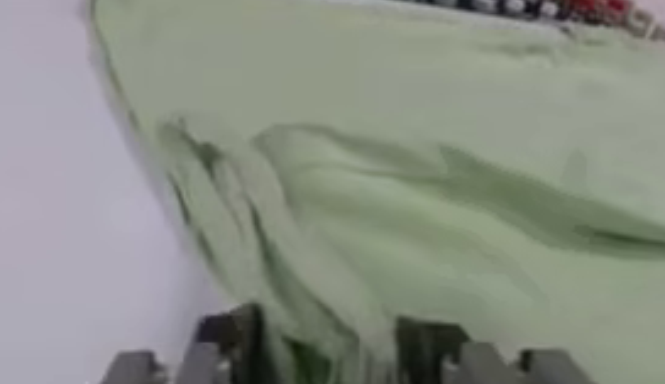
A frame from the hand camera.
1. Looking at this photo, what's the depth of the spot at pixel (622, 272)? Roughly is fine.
32 cm
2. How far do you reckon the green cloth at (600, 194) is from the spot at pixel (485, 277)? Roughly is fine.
10 cm
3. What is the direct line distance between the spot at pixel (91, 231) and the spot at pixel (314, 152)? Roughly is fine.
10 cm
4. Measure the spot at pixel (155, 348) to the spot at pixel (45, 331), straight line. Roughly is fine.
3 cm
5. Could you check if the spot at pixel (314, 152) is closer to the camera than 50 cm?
yes
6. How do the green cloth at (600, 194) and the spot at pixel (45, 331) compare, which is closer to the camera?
the spot at pixel (45, 331)
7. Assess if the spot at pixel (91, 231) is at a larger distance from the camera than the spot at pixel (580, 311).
no
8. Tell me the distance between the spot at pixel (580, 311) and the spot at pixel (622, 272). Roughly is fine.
4 cm
